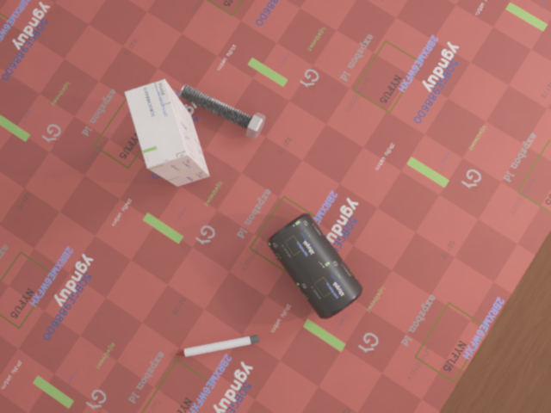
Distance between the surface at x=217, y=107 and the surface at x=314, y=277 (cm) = 25.7 cm
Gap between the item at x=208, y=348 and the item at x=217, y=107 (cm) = 25.7 cm
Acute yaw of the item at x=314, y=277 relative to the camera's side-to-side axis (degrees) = 54°
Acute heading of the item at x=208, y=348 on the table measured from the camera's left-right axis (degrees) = 11°
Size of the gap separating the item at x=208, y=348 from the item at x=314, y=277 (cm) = 8.2 cm
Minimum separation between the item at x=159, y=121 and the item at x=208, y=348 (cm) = 21.3 cm
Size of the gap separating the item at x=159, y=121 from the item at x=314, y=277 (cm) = 11.8 cm
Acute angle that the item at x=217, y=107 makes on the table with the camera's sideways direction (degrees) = 27°
